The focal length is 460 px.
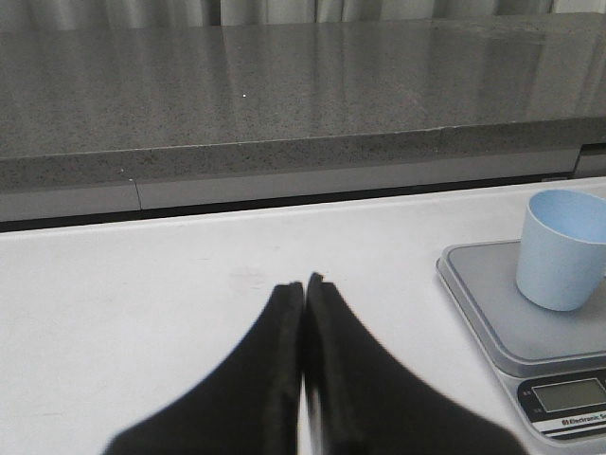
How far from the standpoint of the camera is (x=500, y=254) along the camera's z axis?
18.13 inches

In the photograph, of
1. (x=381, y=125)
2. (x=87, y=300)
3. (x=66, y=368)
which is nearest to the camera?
(x=66, y=368)

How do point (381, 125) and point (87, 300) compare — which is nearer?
point (87, 300)

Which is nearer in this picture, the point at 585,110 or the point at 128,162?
the point at 128,162

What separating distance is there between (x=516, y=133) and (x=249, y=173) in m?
0.343

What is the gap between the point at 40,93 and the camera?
26.74 inches

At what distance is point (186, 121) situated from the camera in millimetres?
591

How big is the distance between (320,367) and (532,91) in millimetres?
707

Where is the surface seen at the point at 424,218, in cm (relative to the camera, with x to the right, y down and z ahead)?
(15.0, 1.5, 57.6)

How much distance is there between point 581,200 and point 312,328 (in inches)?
14.41

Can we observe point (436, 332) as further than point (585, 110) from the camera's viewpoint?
No

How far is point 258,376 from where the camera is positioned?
2.98 inches

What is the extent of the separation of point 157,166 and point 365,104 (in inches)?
11.33

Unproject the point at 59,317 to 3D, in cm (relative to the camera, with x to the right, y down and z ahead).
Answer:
(-23.2, 10.5, 44.3)

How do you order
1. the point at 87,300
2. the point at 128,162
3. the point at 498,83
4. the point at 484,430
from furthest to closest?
1. the point at 498,83
2. the point at 128,162
3. the point at 87,300
4. the point at 484,430

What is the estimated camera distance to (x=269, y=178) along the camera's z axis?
1.923 feet

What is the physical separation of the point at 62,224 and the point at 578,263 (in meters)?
0.550

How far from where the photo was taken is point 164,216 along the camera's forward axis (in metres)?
0.591

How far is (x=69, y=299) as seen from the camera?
463mm

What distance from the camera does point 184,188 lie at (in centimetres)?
57.3

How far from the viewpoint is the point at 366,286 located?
0.476m

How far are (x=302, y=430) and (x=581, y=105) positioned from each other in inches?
22.57

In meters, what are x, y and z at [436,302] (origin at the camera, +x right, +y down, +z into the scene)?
(0.129, 0.094, 0.456)
